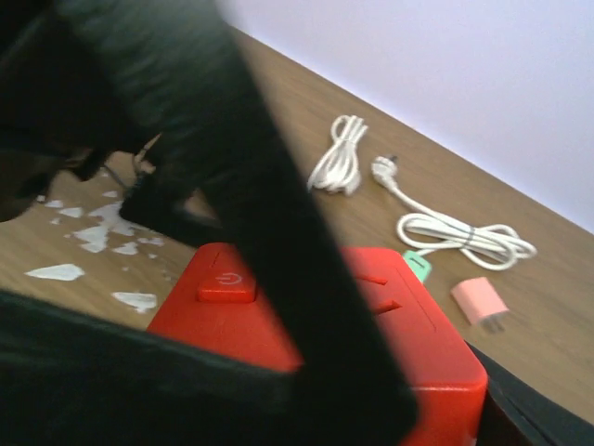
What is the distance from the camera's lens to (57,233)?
30.5 cm

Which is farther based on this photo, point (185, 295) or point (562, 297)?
point (562, 297)

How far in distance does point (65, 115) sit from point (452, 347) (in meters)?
0.087

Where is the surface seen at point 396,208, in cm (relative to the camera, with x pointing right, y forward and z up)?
(12.9, 47.7, 2.1)

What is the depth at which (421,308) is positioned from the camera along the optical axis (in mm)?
74

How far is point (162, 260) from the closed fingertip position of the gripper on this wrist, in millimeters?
255

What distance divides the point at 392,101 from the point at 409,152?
13.0 centimetres

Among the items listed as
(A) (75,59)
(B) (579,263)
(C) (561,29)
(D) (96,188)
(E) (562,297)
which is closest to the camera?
(A) (75,59)

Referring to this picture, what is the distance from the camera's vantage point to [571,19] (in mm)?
489

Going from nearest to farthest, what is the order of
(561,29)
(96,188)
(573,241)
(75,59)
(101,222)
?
(75,59) < (101,222) < (96,188) < (561,29) < (573,241)

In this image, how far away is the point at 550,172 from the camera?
0.608 m

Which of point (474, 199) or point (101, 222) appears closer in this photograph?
point (101, 222)

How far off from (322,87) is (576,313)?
0.507m

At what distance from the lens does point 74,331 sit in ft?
0.149

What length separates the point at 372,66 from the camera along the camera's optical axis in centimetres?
64.0

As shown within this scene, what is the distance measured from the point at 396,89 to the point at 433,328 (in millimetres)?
651

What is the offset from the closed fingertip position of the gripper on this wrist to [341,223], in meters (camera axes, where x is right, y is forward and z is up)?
(0.049, 0.329, 0.034)

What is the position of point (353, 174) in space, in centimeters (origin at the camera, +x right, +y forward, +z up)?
(6.4, 42.9, 5.9)

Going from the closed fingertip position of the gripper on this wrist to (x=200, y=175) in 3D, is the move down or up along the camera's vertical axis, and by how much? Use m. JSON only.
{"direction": "up", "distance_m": 0.038}

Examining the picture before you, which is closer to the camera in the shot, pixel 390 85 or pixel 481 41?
pixel 481 41

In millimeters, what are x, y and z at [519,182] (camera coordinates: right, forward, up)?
(391, 638, 74)

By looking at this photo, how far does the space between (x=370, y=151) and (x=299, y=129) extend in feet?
0.375

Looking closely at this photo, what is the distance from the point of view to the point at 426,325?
68 millimetres

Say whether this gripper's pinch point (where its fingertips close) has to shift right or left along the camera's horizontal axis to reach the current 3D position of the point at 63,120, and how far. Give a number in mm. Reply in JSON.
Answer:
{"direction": "left", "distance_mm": 49}

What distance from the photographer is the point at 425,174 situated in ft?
1.832

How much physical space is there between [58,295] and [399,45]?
597mm

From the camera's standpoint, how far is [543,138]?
1.916 feet
